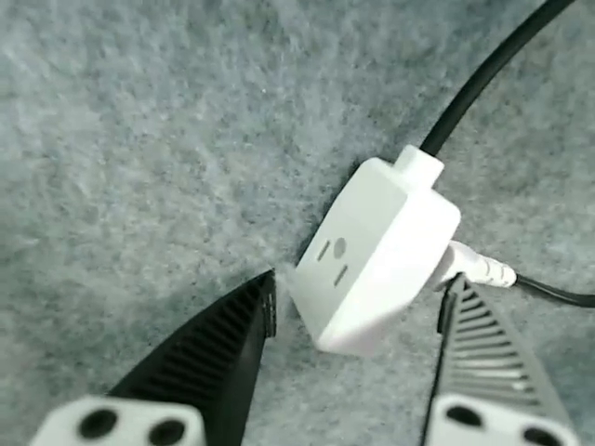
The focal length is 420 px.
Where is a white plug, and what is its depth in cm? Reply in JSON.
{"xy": [378, 243], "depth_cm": 10.0}
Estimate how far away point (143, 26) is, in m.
0.094
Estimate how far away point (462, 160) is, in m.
0.115
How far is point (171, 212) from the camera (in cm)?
11.4
